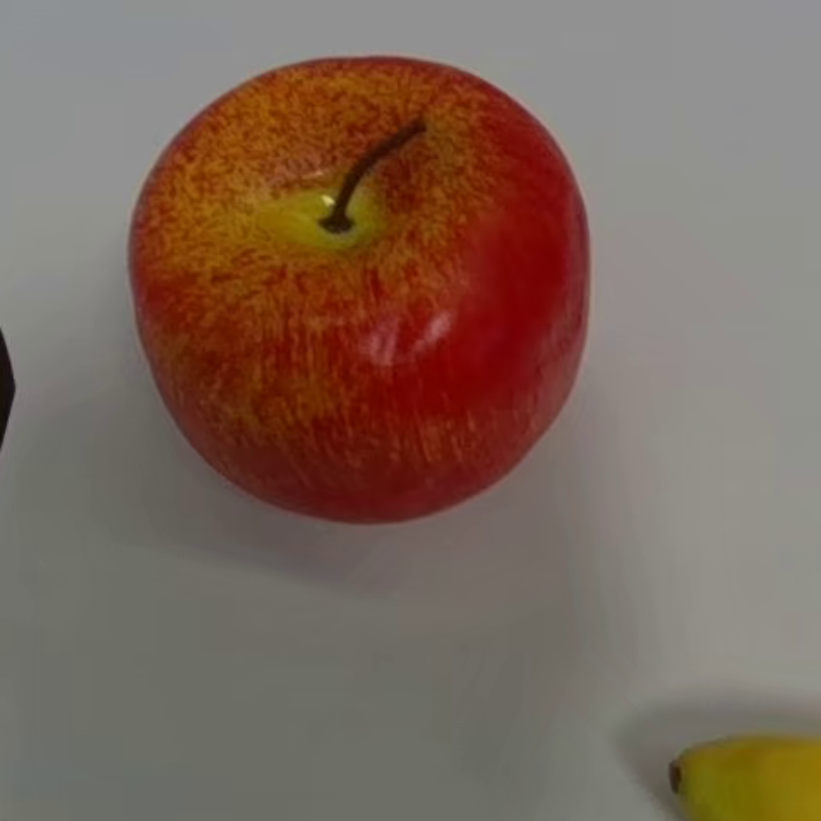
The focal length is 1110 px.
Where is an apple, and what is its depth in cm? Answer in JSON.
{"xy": [360, 288], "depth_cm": 16.8}
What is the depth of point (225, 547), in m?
0.223
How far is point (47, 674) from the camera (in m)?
0.212
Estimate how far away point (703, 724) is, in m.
0.200
